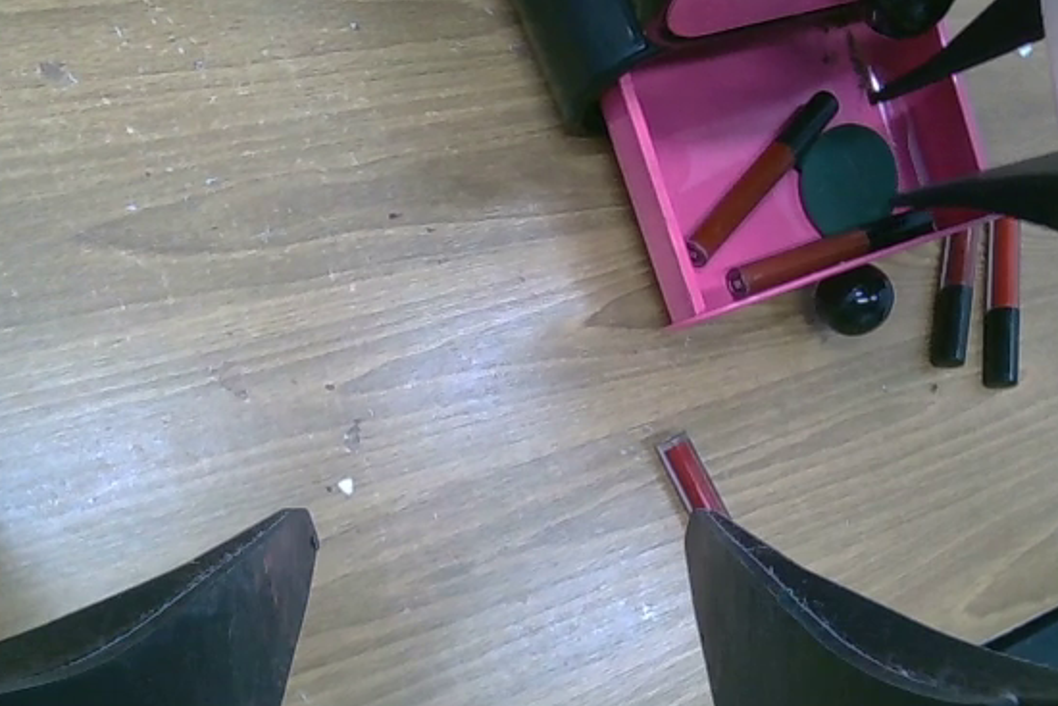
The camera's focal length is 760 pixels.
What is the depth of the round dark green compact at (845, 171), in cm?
33.4
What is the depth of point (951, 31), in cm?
39.4
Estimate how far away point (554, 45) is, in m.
0.27
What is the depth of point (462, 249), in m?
0.28
